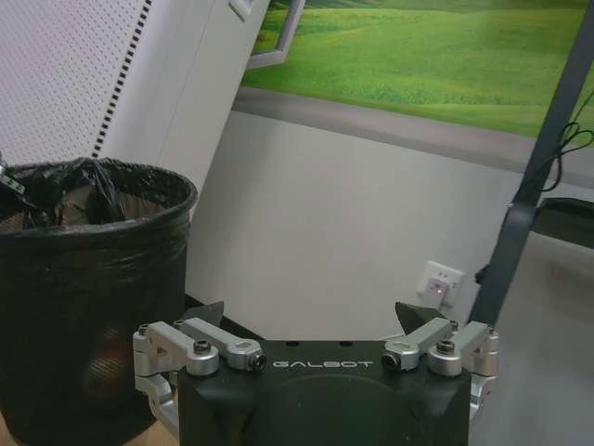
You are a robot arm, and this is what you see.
[request] Using depth, how far is pixel column 18, row 172 from the bin at column 89, row 279 (centimeters)? Leave out the unit.
[reply] 21.3
[request] From where this photo was taken, how far away is the outlet at column 440, row 282 (centimeters)? Leave out the unit.
[reply] 84.6
[request] Say the depth of pixel column 504, row 147. In centimeters, please. Leave out the unit.
[reply] 85.0
[request] Which one's nearer, pixel column 293, row 261 or the bin at column 89, row 279?
[reply] bin at column 89, row 279
